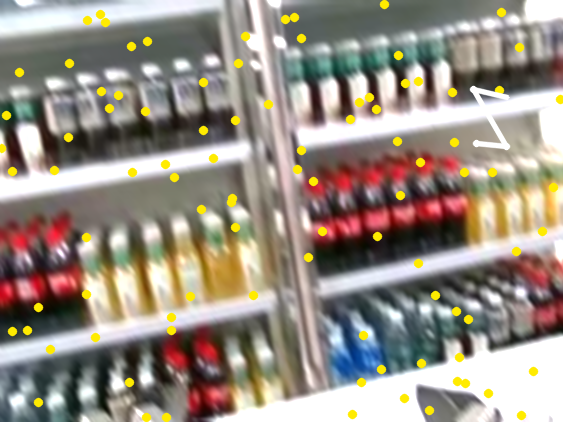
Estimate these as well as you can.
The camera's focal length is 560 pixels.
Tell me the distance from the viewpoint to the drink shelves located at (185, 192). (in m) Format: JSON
{"value_m": 1.56}
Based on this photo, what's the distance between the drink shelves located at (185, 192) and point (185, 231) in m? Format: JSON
{"value_m": 0.29}
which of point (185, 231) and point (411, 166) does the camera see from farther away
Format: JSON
{"value": "point (411, 166)"}
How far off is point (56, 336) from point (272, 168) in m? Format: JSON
{"value_m": 0.60}
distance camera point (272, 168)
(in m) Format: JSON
{"value_m": 1.21}
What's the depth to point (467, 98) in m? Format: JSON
{"value_m": 1.45}
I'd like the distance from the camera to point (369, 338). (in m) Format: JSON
{"value_m": 1.38}
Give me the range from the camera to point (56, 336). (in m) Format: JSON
{"value_m": 1.20}
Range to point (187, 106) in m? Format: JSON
{"value_m": 1.30}
